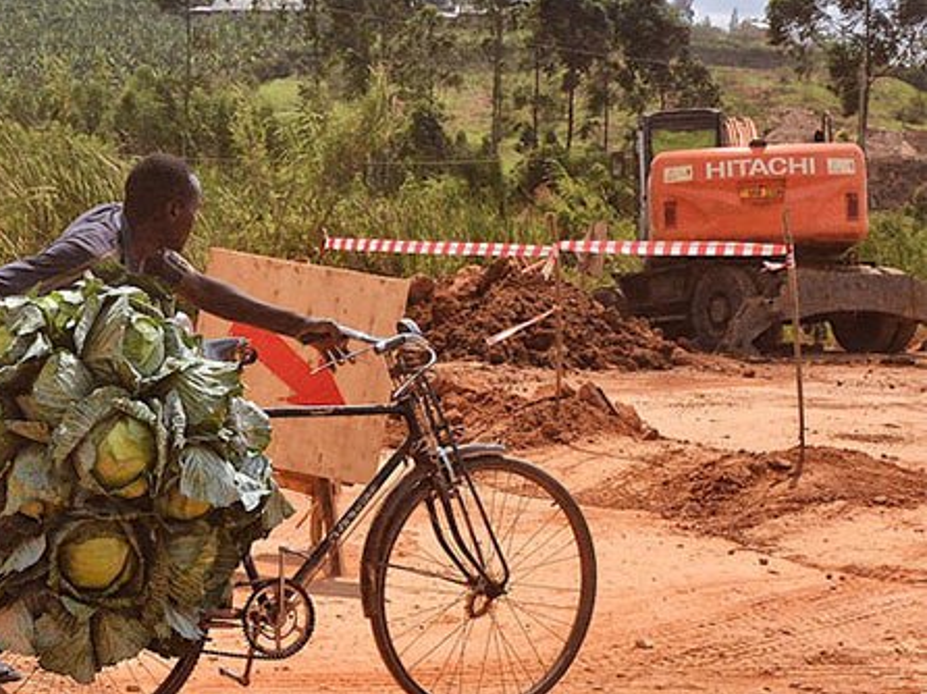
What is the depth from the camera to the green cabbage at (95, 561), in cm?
515.2
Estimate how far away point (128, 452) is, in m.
5.070
